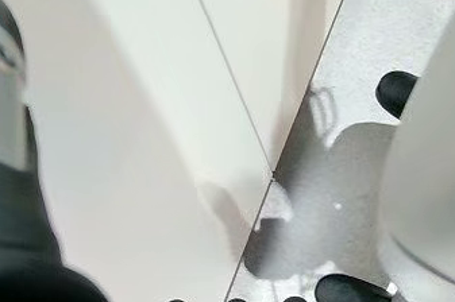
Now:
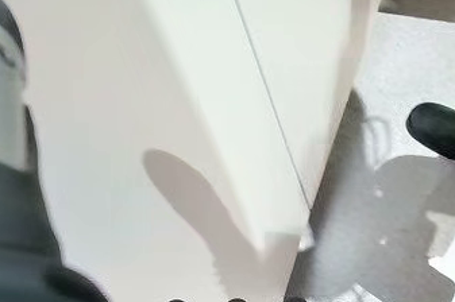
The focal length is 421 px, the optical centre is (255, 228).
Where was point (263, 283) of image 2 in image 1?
[219, 240]
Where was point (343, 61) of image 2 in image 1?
[310, 19]
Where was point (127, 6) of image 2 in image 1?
out of view
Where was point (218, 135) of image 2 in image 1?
[155, 72]
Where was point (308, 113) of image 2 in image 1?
[268, 69]
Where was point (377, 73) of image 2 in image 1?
[349, 38]
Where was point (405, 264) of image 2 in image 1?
[365, 231]
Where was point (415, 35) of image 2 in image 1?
[389, 1]
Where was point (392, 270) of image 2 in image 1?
[350, 236]
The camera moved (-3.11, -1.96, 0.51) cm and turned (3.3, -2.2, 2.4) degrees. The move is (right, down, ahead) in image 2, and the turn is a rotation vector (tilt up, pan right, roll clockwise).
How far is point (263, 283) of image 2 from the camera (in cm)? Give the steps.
Match in image 1: (219, 240)
Lens distortion: small
Without the rotation = (219, 240) rotated by (-3.3, 2.2, -2.4) degrees = (236, 265)
Parallax in x = 236 - 263 = -27 px
Pixels from centre = 236 - 255 = -19 px
Depth = (focal length * move right - pixels from centre * move ahead) / parallax = (421 * (-3.11) - (-19) * 0.51) / (-27) = (-1309.31 - (-9.69)) / (-27) = -1299.62 / (-27) = 48.1 cm
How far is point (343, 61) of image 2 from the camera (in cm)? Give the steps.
Match in image 1: (310, 19)
Lens distortion: small
Without the rotation = (310, 19) rotated by (-3.3, 2.2, -2.4) degrees = (317, 45)
Parallax in x = 317 - 343 = -26 px
Pixels from centre = 317 - 255 = 62 px
Depth = (focal length * move right - pixels from centre * move ahead) / parallax = (421 * (-3.11) - 62 * 0.51) / (-26) = (-1309.31 - 31.62) / (-26) = -1340.93 / (-26) = 51.6 cm
